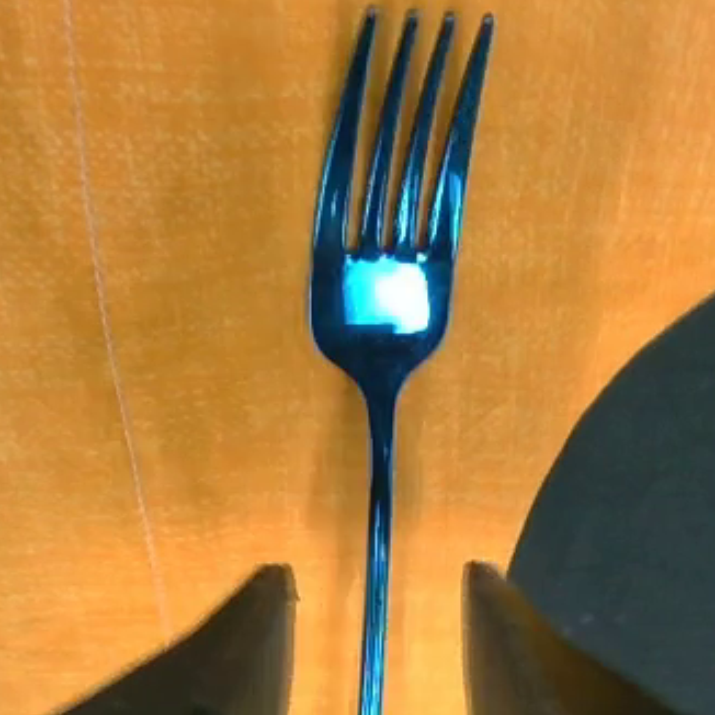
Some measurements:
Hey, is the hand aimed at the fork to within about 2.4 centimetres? no
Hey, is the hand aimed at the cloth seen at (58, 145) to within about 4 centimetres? no
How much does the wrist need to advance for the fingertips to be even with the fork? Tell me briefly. Around 2.9 centimetres to go.
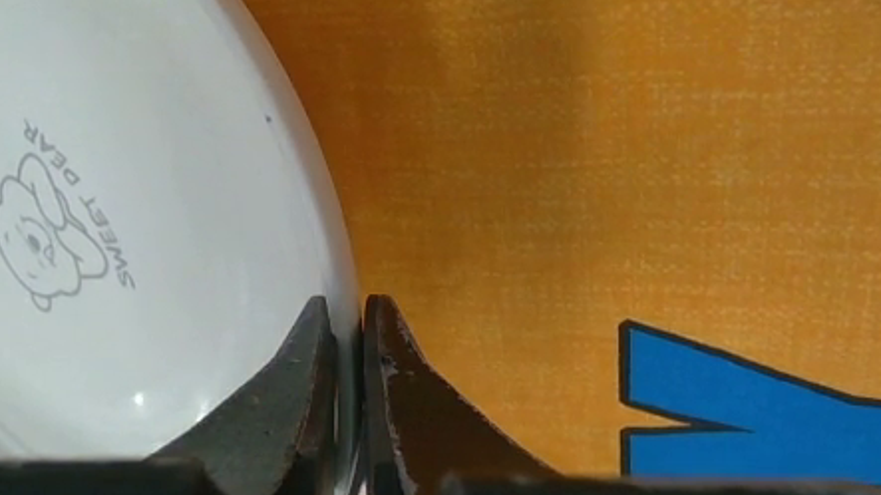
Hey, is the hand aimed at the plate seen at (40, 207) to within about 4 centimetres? no
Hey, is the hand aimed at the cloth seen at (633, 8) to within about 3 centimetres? no
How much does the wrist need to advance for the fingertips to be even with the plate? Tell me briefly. Around 4.2 centimetres to go.
